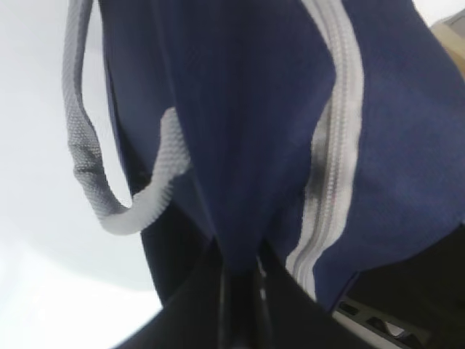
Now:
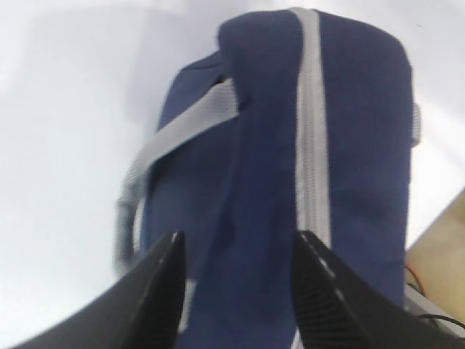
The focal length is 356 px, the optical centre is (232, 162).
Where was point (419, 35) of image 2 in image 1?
out of view
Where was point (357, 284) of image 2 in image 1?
on the gripper
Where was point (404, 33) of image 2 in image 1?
out of view
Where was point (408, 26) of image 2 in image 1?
out of view
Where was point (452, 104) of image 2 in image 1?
out of view
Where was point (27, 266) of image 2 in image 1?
out of view
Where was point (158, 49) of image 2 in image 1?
out of view
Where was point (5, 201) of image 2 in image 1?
out of view
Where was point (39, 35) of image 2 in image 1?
out of view
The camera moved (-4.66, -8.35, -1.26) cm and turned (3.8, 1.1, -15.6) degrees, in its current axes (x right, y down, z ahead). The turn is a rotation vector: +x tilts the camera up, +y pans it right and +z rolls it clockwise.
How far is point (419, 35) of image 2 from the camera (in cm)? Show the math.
In image 1: out of view, so can't triangulate
Estimated depth ≈ 44.4 cm
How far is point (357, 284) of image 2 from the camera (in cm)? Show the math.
In image 1: it moves with the camera, so can't triangulate
Estimated depth ≈ 8.4 cm
